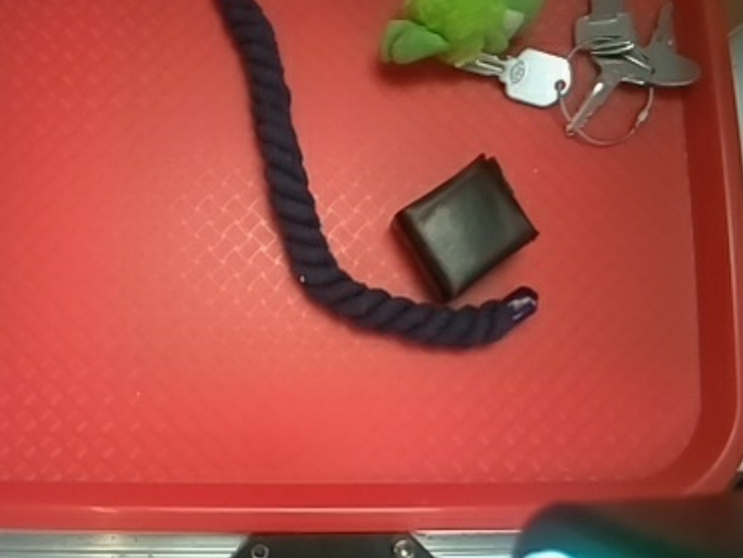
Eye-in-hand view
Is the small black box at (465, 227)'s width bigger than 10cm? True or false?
False
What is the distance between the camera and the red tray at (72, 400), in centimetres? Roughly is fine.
29cm
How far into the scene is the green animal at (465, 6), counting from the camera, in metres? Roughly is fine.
0.26m
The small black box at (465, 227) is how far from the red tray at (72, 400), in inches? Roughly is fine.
7in
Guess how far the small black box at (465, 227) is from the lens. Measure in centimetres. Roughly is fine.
27cm
